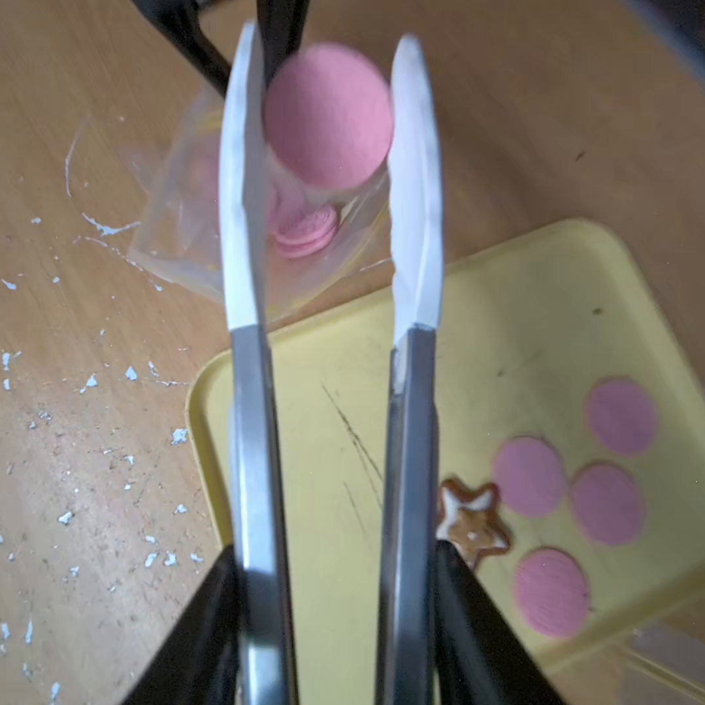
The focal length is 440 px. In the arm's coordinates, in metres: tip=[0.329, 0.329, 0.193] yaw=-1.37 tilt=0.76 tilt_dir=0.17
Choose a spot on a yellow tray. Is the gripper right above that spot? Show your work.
Yellow tray: pixel (540, 307)
Spot straight below the gripper: (320, 496)
Error right in the picture ≈ 0.147 m
Error up in the picture ≈ 0.112 m
Picture right, in the arm's axes = (cos(yaw), sin(yaw)) = (cos(-1.37), sin(-1.37)) = (0.199, -0.980)
Picture up, in the arm's axes = (-sin(yaw), cos(yaw)) = (0.980, 0.199)
Move = error right * picture right + error up * picture up = 0.147 * (0.199, -0.980) + 0.112 * (0.980, 0.199) = (0.139, -0.122) m
Target = tip + move = (0.329, 0.329) + (0.139, -0.122) = (0.468, 0.207) m
Distance to move = sqrt(0.139^2 + (-0.122)^2) = 0.185 m
Lined up (within 0.02 m)? 0.185 >= 0.02, so no
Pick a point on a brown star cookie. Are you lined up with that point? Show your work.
Brown star cookie: pixel (472, 526)
Spot straight below the gripper: (320, 496)
Error right in the picture ≈ 0.090 m
Error up in the picture ≈ -0.015 m
Picture right, in the arm's axes = (cos(yaw), sin(yaw)) = (cos(-1.37), sin(-1.37)) = (0.199, -0.980)
Picture up, in the arm's axes = (-sin(yaw), cos(yaw)) = (0.980, 0.199)
Move = error right * picture right + error up * picture up = 0.090 * (0.199, -0.980) + (-0.015) * (0.980, 0.199) = (0.003, -0.091) m
Target = tip + move = (0.329, 0.329) + (0.003, -0.091) = (0.332, 0.238) m
Distance to move = sqrt(0.003^2 + (-0.091)^2) = 0.091 m
Lined up (within 0.02 m)? 0.091 >= 0.02, so no
